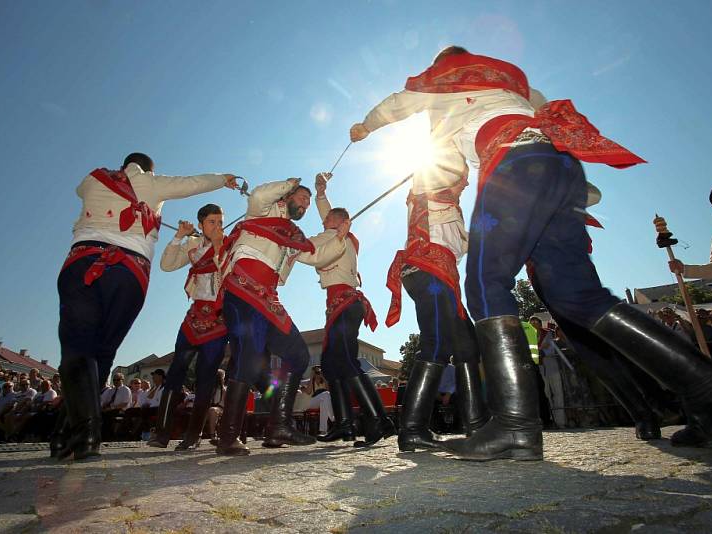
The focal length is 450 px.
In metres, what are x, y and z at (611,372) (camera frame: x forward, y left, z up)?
(2.99, -1.66, -0.69)

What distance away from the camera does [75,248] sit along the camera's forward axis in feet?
10.4

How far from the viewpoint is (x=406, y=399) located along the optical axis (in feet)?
10.2

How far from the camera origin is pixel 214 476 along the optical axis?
2.05 metres

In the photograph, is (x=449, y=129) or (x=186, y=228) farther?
(x=186, y=228)

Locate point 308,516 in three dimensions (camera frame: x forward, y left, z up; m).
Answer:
(1.20, 0.13, -0.67)

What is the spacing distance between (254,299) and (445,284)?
149 centimetres

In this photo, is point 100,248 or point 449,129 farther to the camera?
point 100,248

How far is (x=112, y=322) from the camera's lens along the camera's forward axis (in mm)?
3175

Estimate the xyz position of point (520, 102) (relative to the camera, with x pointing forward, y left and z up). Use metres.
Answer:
(2.40, -0.87, 0.87)

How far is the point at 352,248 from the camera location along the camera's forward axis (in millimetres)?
4903

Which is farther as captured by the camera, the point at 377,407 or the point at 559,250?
the point at 377,407

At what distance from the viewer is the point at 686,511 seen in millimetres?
1098

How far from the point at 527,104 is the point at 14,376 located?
14553 mm

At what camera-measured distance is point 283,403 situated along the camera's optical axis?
13.4 ft

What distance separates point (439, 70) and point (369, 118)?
1.81 ft

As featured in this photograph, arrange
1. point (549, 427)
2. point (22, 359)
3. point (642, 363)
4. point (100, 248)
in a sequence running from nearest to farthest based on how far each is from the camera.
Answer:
point (642, 363)
point (100, 248)
point (549, 427)
point (22, 359)

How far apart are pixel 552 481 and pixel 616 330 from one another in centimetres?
84

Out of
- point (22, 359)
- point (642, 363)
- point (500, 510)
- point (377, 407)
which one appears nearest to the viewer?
point (500, 510)

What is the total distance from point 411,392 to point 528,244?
4.55ft

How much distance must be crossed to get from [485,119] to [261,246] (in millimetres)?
2080

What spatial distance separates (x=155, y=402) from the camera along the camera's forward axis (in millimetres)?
8739

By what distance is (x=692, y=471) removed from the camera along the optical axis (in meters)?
1.63
